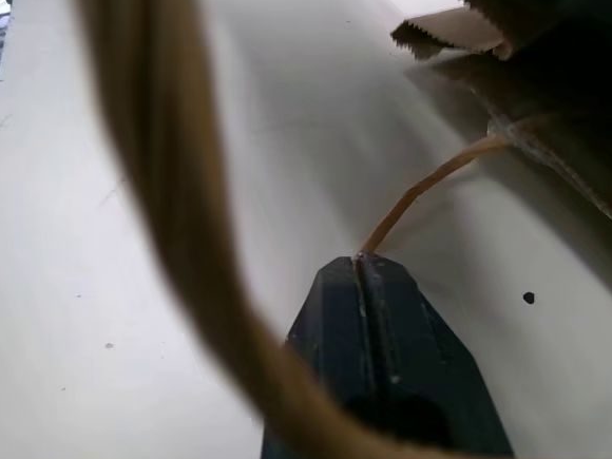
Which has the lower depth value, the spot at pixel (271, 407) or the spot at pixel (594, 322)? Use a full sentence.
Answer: Measured from the camera, the closer of the spot at pixel (271, 407) and the spot at pixel (594, 322) is the spot at pixel (271, 407).
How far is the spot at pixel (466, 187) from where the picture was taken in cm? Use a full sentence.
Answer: Along the camera's viewing axis, the spot at pixel (466, 187) is 11.5 cm out.
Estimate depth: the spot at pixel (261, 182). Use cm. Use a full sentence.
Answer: The spot at pixel (261, 182) has a depth from the camera of 13.0 cm.
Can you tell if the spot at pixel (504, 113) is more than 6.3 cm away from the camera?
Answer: yes
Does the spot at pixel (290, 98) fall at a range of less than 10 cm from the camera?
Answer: no
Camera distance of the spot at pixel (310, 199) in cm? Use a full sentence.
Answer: The z-distance from the camera to the spot at pixel (310, 199) is 12.5 cm.
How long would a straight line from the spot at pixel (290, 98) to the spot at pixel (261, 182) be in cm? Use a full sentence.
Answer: The distance separating the spot at pixel (290, 98) and the spot at pixel (261, 182) is roughly 4.2 cm.
